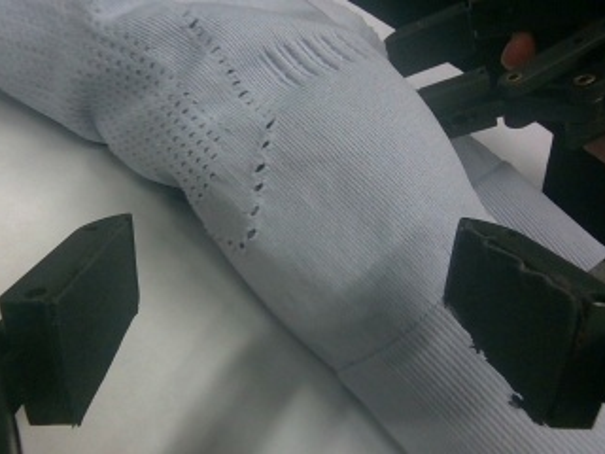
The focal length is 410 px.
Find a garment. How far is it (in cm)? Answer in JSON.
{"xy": [328, 171], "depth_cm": 13.4}
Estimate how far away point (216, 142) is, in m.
0.140
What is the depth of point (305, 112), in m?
0.136
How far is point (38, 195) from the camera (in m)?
0.154
